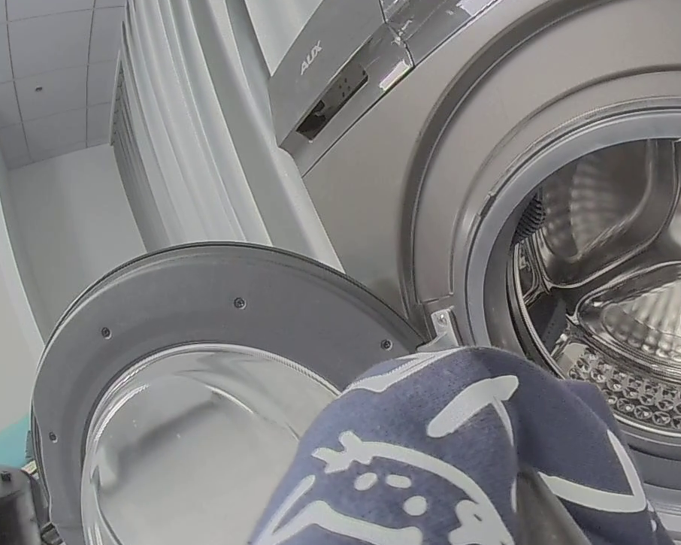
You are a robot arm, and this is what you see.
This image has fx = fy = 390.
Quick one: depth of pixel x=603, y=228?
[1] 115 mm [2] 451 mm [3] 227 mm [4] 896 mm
[2] 451 mm
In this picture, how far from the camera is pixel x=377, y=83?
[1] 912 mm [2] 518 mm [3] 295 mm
[3] 295 mm
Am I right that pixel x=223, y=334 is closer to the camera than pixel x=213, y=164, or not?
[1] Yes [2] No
[1] Yes
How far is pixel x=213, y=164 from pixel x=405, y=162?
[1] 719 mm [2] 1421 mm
[2] 1421 mm
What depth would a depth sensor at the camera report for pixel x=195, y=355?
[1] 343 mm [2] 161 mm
[1] 343 mm
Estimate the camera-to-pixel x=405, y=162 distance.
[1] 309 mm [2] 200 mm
[1] 309 mm
